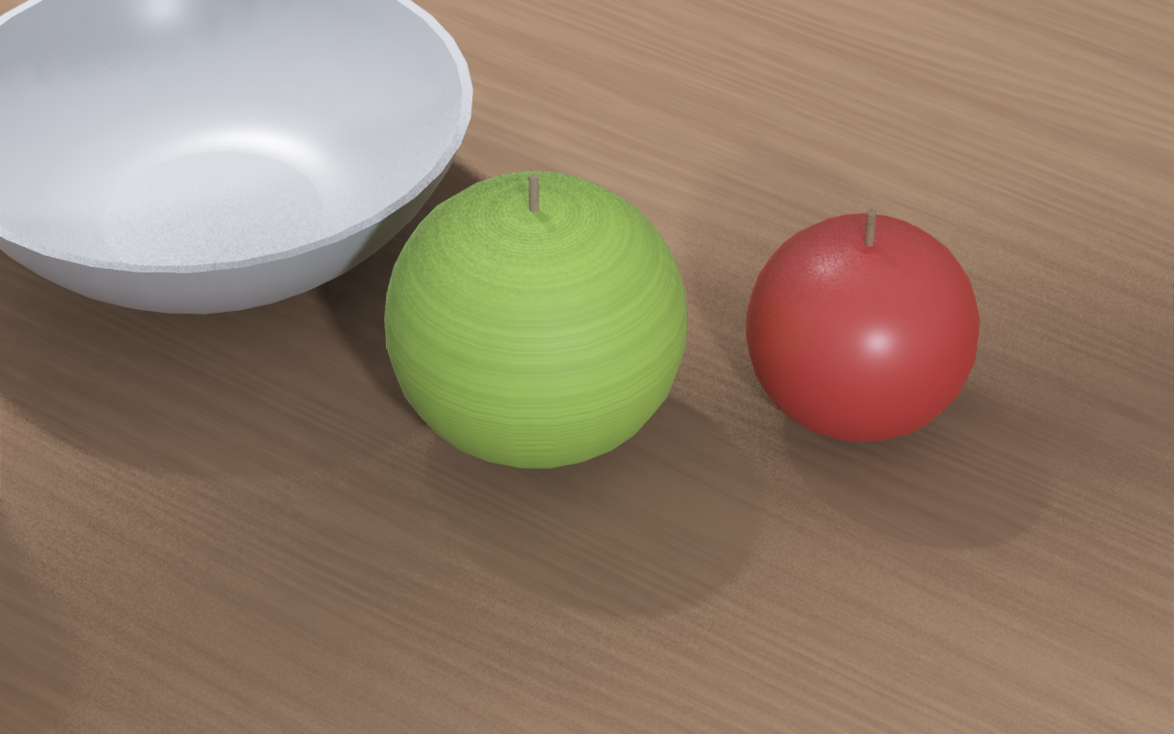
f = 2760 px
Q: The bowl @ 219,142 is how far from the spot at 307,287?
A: Straight line: 98mm.
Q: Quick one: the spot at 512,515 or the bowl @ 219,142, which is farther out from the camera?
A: The bowl @ 219,142 is the farther one.
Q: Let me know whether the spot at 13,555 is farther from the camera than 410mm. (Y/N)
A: Y
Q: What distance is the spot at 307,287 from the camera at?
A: 754mm or so.
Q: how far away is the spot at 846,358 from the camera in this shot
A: Depth: 701mm.
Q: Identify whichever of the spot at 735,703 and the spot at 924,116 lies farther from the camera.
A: the spot at 924,116
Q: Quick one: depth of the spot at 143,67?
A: Approximately 837mm.
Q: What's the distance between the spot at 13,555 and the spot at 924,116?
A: It's about 315mm.
